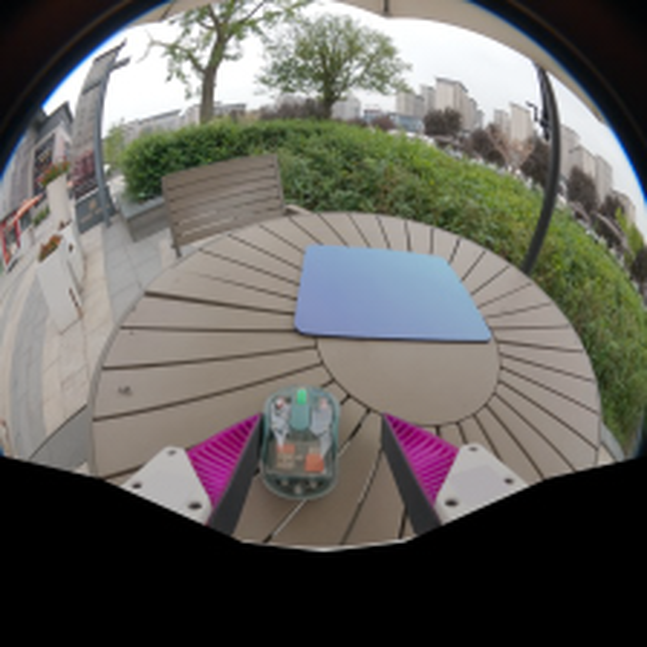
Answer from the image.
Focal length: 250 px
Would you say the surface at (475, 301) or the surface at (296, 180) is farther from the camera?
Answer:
surface at (296, 180)
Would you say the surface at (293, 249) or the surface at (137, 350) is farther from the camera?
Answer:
surface at (293, 249)
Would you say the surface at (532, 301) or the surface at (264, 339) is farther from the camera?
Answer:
surface at (532, 301)
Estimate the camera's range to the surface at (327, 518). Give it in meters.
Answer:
0.143
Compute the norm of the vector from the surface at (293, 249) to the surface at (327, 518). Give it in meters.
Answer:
0.390
